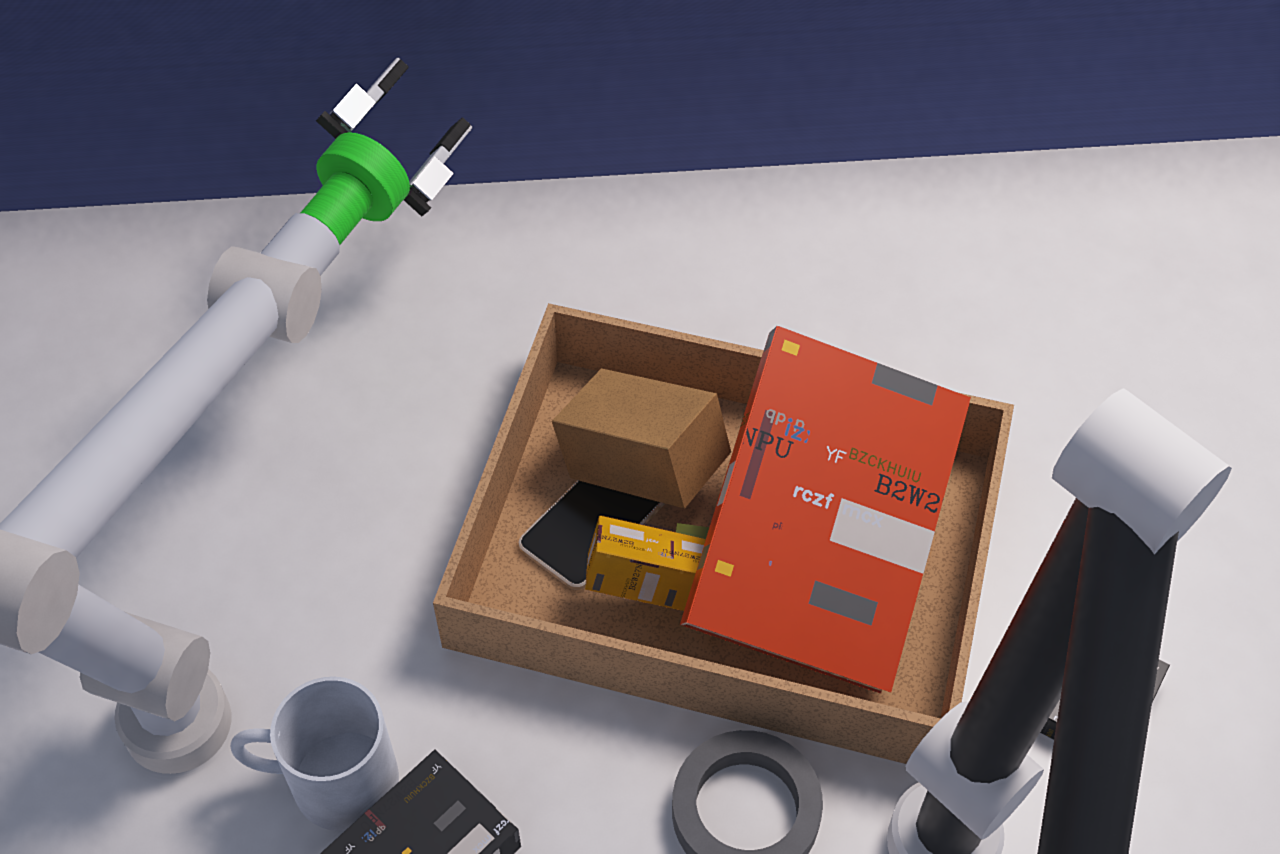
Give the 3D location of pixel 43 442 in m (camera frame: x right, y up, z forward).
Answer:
(-0.513, -0.013, 1.436)

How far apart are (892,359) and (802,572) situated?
301 mm

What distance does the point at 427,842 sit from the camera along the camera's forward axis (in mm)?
1199

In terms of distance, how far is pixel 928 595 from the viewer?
1353 mm

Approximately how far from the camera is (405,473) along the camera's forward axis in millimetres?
1420

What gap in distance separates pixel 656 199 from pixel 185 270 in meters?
0.45

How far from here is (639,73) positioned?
1505 millimetres

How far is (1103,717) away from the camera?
34.42 inches

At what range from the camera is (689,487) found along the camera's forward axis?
4.380 feet

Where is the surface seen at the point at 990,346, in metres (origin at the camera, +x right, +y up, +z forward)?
(0.315, 0.072, 1.499)

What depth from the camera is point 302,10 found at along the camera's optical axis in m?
1.41

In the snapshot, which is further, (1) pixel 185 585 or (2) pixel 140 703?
(1) pixel 185 585

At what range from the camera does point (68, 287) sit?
60.32 inches

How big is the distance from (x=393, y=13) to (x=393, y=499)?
0.41m

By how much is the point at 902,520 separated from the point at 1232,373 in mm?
396

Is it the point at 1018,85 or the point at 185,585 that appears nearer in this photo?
the point at 185,585

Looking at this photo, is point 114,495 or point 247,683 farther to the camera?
point 247,683
